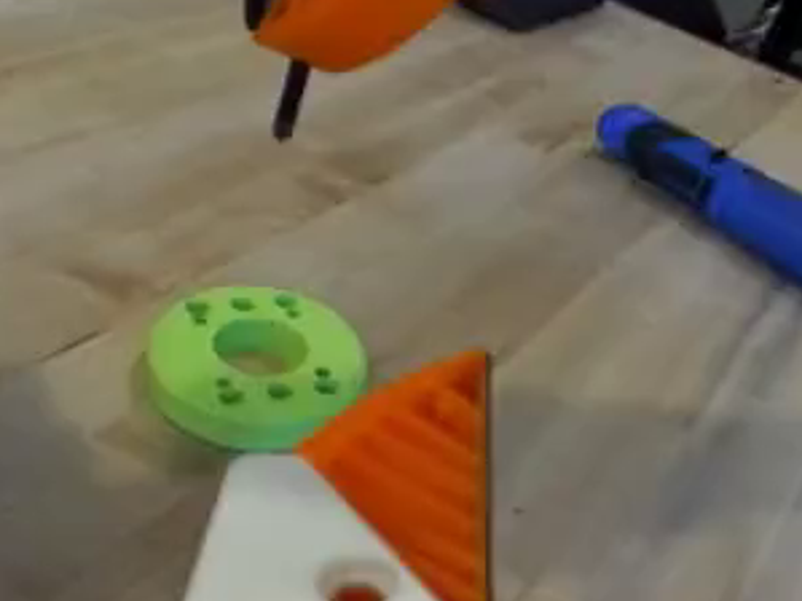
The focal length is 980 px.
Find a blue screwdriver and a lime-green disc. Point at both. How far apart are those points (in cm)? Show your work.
Blue screwdriver: pixel (768, 218), depth ≈ 59.3 cm
Lime-green disc: pixel (256, 355), depth ≈ 42.2 cm
Difference across the image ≈ 28.4 cm
Depth difference = 59.3 − 42.2 = 17.1 cm
Straight-line distance = √(difference across the image² + depth difference²) = √(28.4² + 17.1²) = 33.2 cm
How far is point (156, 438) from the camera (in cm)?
37.8
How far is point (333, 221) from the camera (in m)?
0.531
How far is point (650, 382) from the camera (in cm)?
48.2
